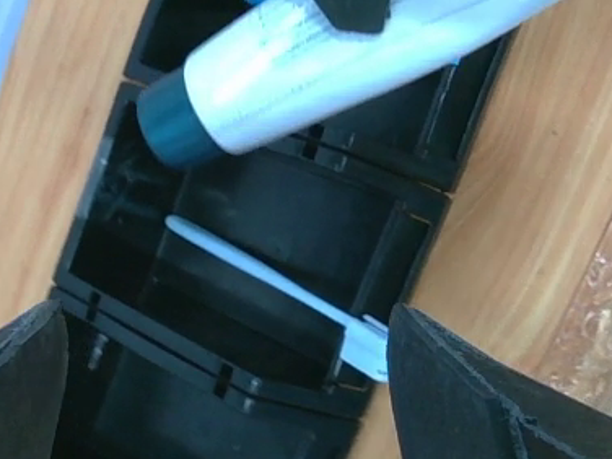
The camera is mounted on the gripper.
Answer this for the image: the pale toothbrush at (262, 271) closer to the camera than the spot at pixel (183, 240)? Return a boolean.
True
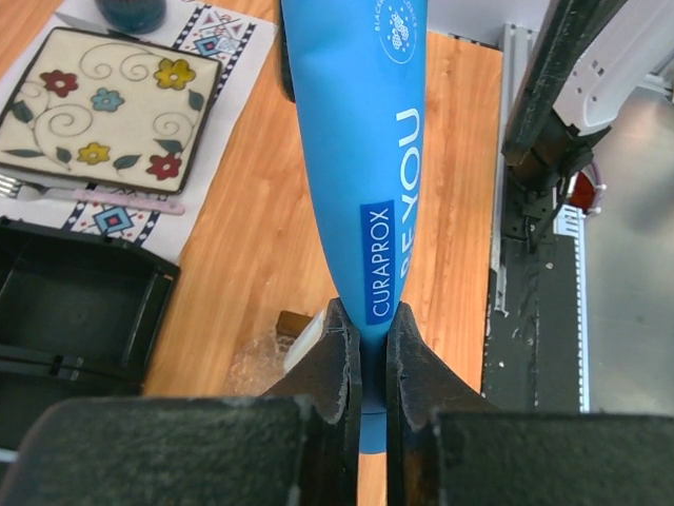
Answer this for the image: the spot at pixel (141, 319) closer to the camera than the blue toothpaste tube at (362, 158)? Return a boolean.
False
